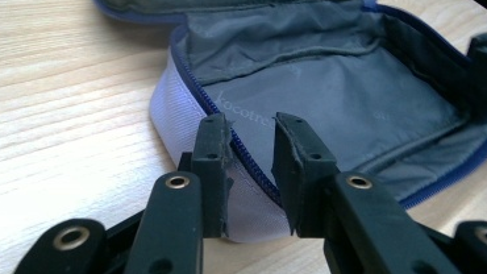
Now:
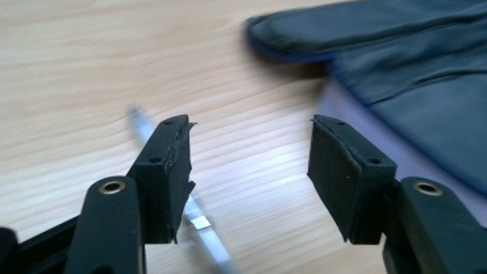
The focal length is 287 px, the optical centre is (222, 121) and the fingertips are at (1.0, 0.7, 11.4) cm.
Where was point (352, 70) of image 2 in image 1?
[202, 39]
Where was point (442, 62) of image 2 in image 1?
[310, 40]
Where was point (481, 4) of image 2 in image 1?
out of view
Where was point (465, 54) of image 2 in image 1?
[334, 34]
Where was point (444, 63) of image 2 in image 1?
[311, 42]
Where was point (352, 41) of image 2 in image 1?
[204, 3]
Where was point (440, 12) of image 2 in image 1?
out of view
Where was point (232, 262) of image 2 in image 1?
out of view
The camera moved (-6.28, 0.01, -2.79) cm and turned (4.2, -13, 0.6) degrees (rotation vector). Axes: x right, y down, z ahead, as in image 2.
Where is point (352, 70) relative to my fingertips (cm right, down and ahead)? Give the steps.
In image 1: (202, 39)
Lens distortion: small
With the camera's turn undone = (202, 39) rotated by (-4.2, 13, -0.6) degrees = (267, 61)
Shift in x = 267 - 352 = -85 px
Pixels from centre = 267 - 222 = 45 px
Depth = (focal length * move right - pixels from centre * move ahead) / shift = (287 * (-6.28) - 45 * (-2.79)) / (-85) = (-1802.36 - (-125.55)) / (-85) = -1676.81 / (-85) = 19.7 cm
Right of the camera = (x - centre x) * depth / focal length = (352 - 222) * 19.7 / 287 = 8.9 cm
Down from the camera = (y - centre y) * depth / focal length = (70 - 121) * 19.7 / 287 = -3.5 cm
From the fingertips = (right, down, depth) - fingertips = (8.9, -3.5, 19.7) - (1.0, 0.7, 11.4) = (7.9, -4.2, 8.3) cm
Between the fingers? no
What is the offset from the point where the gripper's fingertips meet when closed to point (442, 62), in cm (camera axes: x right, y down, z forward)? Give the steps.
In image 1: (310, 40)
Lens distortion: small
With the camera's turn undone = (310, 40) rotated by (-4.2, 13, -0.6) degrees = (385, 54)
Shift in x = 385 - 442 = -57 px
Pixels from centre = 385 - 222 = 163 px
Depth = (focal length * move right - pixels from centre * move ahead) / shift = (287 * (-6.28) - 163 * (-2.79)) / (-57) = (-1802.36 - (-454.77)) / (-57) = -1347.59 / (-57) = 23.6 cm
Right of the camera ~ 18.4 cm
Down from the camera ~ -4.9 cm
From the fingertips = (right, down, depth) - fingertips = (18.4, -4.9, 23.6) - (1.0, 0.7, 11.4) = (17.4, -5.6, 12.2) cm
Between the fingers? no
